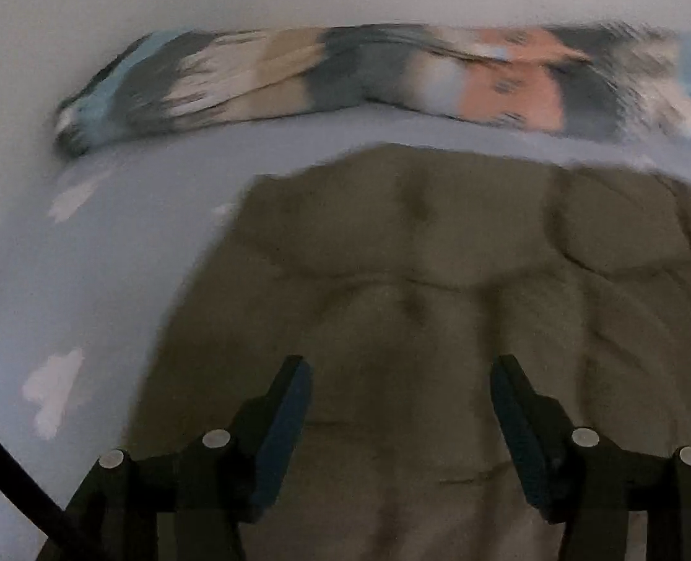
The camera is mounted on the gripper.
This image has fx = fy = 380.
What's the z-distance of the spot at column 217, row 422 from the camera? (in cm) 16.9 cm
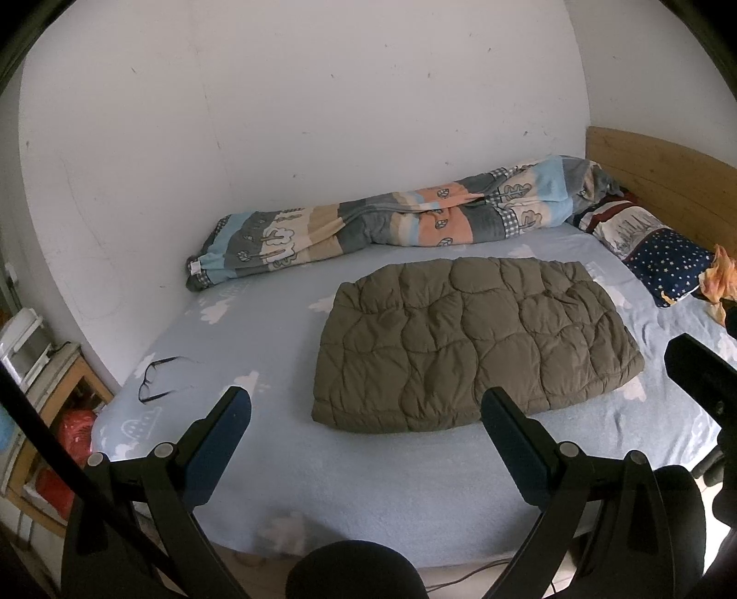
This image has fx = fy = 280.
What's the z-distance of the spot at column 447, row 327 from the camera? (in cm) 40.3 cm
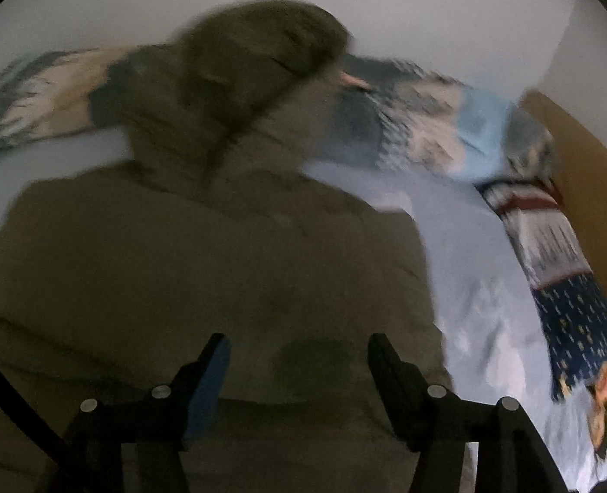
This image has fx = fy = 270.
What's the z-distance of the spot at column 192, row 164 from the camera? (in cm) 30.8 cm
